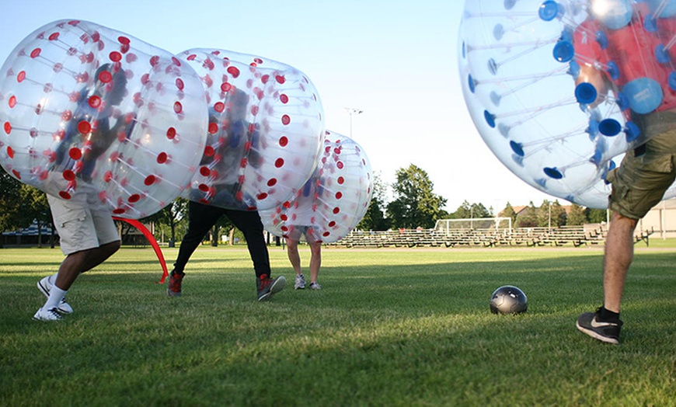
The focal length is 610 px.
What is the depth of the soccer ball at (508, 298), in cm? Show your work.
Endpoints: (489, 299), (527, 299)
Actual size ≈ 34.1 cm
Size in the image = 527 − 489 = 38 px
Depth = focal length × actual size / size in the image = 610 × 34.1 / 38 = 547.4 cm
